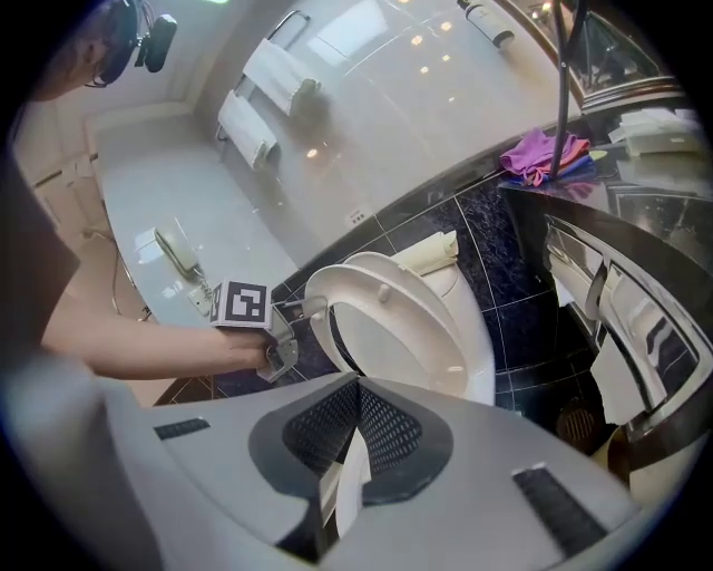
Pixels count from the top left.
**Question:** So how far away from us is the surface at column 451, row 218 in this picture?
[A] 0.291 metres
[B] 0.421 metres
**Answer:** B

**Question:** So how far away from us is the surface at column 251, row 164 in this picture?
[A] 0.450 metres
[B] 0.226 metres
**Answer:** A

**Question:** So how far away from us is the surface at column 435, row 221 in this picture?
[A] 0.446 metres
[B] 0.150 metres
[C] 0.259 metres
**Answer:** A

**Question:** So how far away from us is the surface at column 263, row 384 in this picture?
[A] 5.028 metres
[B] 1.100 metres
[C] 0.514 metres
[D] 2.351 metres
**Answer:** C

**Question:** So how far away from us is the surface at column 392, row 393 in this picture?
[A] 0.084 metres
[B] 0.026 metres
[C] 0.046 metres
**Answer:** A

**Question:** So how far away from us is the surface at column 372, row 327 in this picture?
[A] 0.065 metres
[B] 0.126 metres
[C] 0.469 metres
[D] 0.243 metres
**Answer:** C

